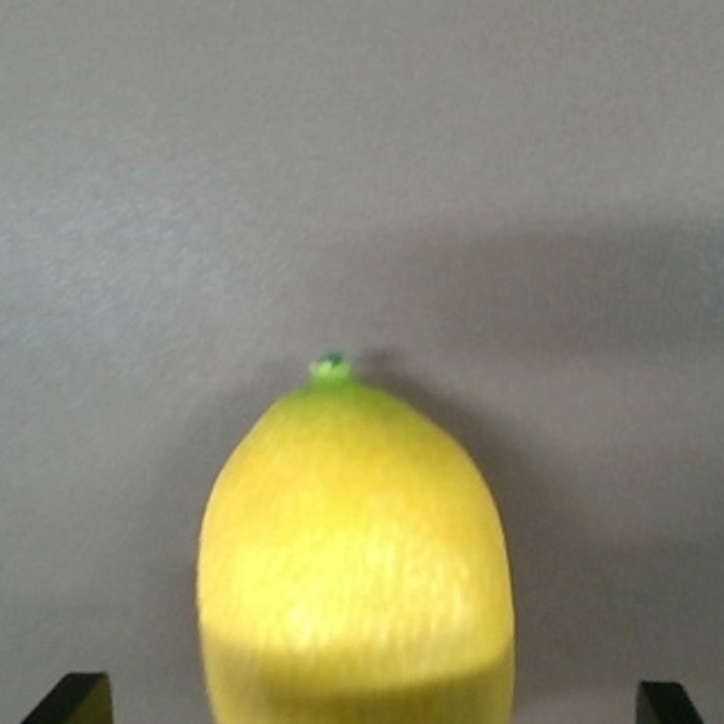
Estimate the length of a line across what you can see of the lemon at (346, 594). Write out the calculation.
True size ≈ 5.9 cm
Edges: (198, 594), (509, 594)
Size in the image = 509 − 198 = 311 px
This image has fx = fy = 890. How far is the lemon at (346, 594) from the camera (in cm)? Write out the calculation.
Distance from the camera = focal length × true size / size in the image = 890 × 5.9 / 311 = 16.9 cm
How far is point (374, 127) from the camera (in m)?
0.197
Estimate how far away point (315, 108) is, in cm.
19.7
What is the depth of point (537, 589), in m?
0.210
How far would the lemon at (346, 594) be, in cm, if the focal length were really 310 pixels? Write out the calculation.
Distance from the camera = focal length × true size / size in the image = 310 × 5.9 / 311 = 5.9 cm
